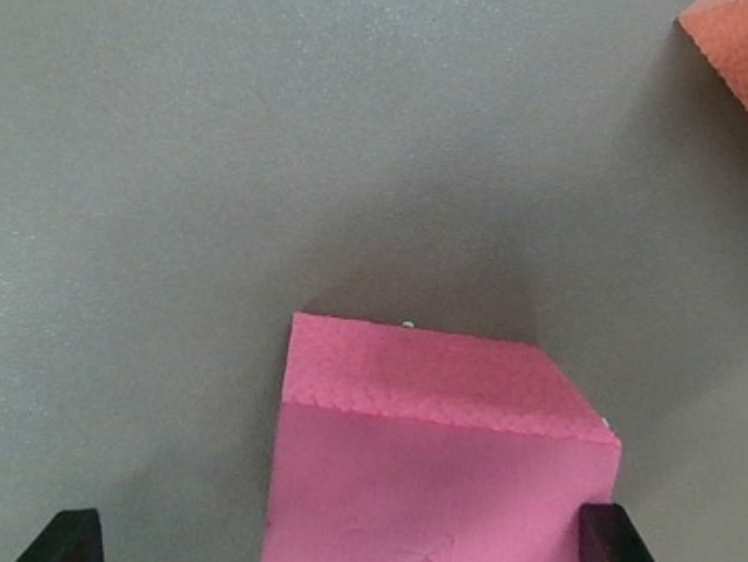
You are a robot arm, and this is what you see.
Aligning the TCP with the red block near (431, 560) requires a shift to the right.
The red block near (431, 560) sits 13.9 centimeters from the camera.
